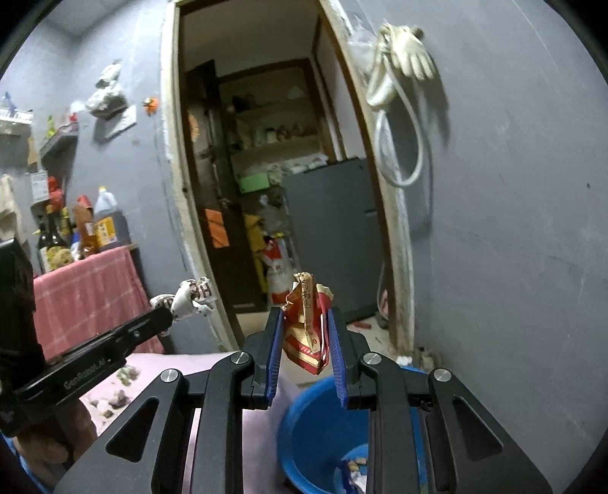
Input: How far is the surface at <216, 237> from the surface at <409, 298>?
Output: roughly 127 cm
Input: What's the depth of the surface at <324, 249> in this frame?
Output: 114 cm, roughly.
Input: Estimate the distance from the camera to the surface at <254, 274>.
Output: 164 cm from the camera.
